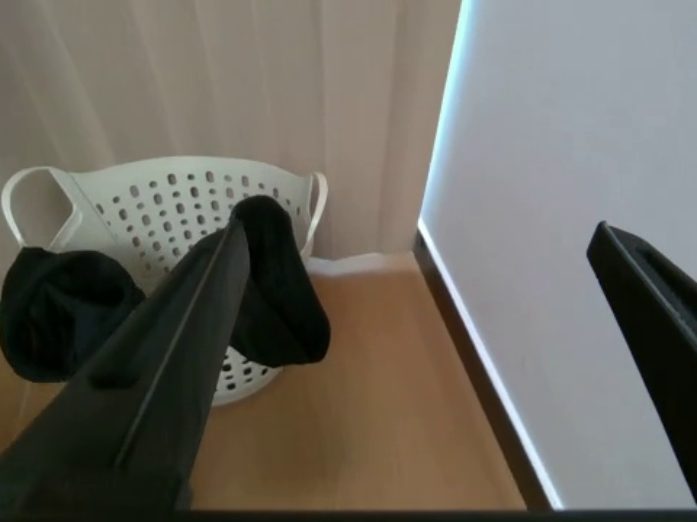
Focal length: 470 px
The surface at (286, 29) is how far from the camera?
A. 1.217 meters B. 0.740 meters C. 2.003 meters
B. 0.740 meters
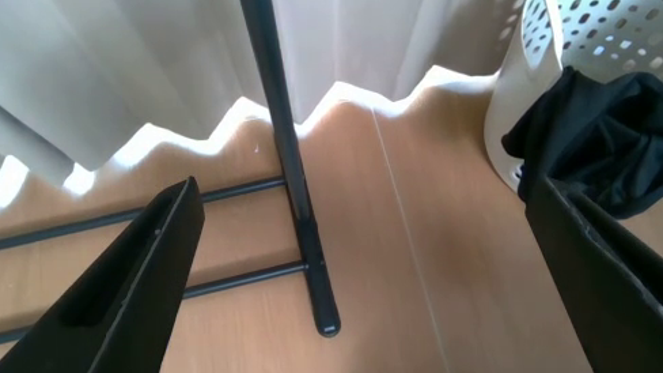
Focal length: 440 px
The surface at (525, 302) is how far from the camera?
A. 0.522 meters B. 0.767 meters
B. 0.767 meters
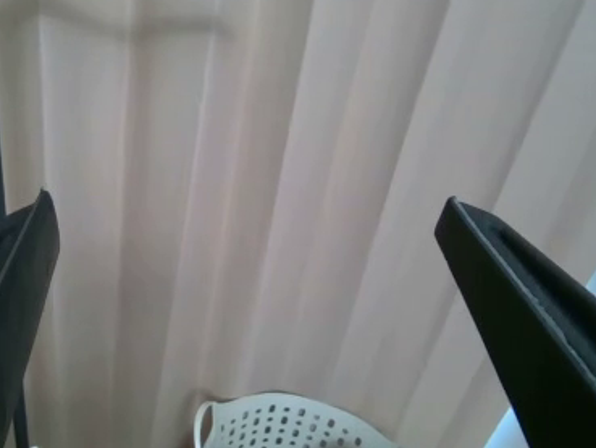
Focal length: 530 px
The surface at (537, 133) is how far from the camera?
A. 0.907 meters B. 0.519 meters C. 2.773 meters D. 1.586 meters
A. 0.907 meters
